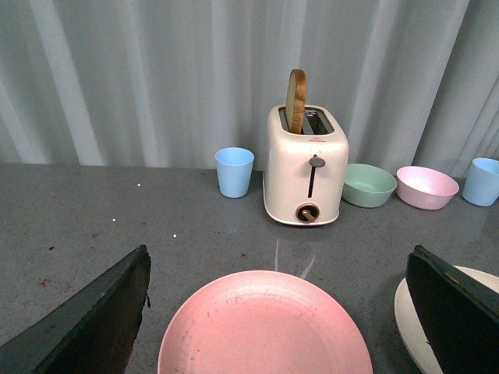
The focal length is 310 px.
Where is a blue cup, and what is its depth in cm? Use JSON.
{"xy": [232, 169], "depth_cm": 59.1}
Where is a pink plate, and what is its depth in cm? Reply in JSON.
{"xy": [257, 321], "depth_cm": 39.6}
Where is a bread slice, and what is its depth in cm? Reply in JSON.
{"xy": [297, 87], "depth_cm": 51.2}
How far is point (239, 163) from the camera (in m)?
0.65
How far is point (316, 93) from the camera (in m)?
0.68
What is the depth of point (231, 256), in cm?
49.5
